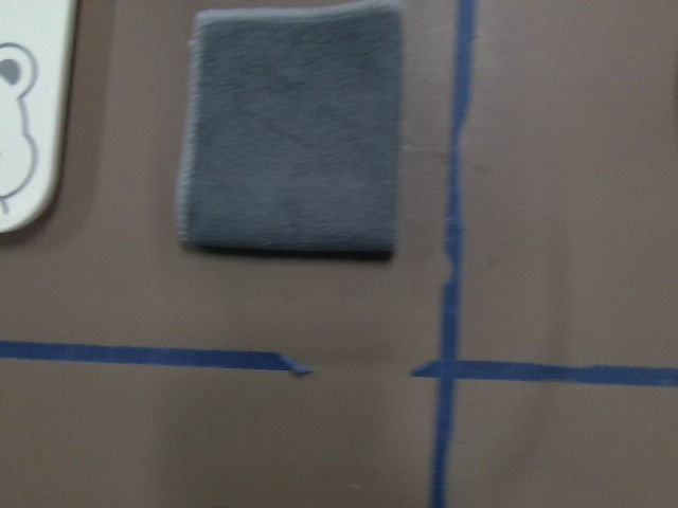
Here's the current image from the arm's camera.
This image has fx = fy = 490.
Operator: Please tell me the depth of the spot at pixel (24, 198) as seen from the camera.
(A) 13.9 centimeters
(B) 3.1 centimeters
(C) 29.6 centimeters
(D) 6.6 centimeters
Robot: C
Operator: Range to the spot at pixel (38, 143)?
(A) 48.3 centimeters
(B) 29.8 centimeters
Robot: B
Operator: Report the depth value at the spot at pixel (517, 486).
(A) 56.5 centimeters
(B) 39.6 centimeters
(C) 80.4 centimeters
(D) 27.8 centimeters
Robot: D
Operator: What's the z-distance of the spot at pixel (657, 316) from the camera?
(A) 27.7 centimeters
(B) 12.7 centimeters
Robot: A
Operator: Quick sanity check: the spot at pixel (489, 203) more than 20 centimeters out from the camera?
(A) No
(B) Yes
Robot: B
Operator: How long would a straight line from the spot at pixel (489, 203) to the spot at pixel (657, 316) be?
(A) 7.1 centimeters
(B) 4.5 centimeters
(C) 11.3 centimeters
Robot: C
